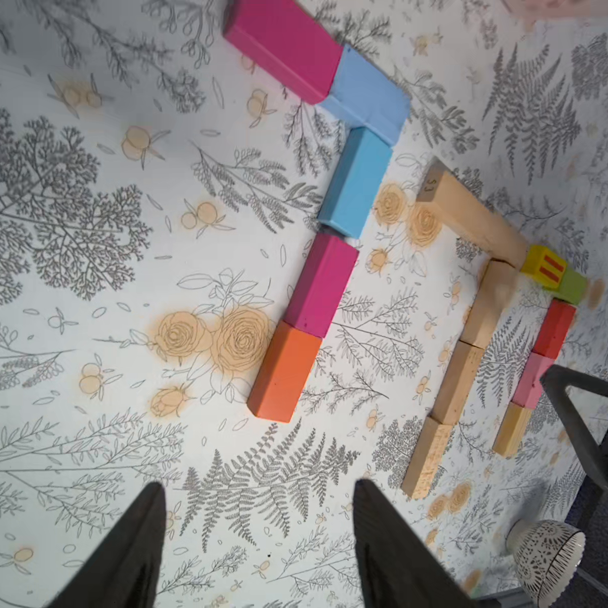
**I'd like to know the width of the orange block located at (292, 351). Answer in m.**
0.03

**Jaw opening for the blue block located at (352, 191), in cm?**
3

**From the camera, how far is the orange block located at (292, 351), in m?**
0.22

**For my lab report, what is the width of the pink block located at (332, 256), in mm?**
31

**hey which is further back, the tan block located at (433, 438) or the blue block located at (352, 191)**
tan block

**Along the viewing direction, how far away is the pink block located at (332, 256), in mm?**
217

